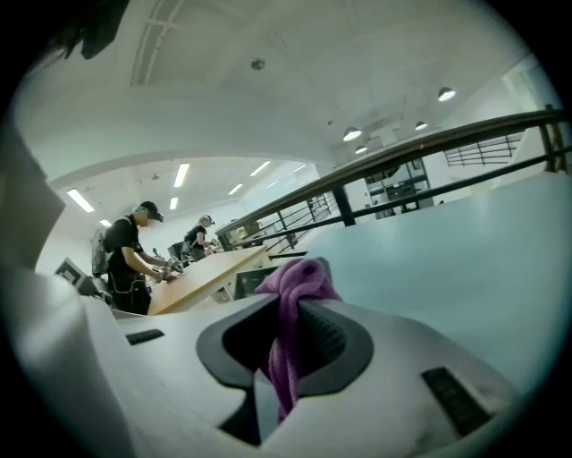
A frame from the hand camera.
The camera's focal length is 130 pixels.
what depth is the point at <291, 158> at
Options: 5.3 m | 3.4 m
3.4 m
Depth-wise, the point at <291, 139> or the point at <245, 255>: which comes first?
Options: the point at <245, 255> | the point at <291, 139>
the point at <245, 255>
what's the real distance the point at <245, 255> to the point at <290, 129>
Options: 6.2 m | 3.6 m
3.6 m
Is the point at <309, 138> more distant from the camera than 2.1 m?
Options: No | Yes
Yes
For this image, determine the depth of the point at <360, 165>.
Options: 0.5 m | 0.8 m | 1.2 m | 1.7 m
0.5 m
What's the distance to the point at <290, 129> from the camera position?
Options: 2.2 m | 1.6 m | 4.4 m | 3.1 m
3.1 m
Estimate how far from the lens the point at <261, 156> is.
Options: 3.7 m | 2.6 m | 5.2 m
2.6 m
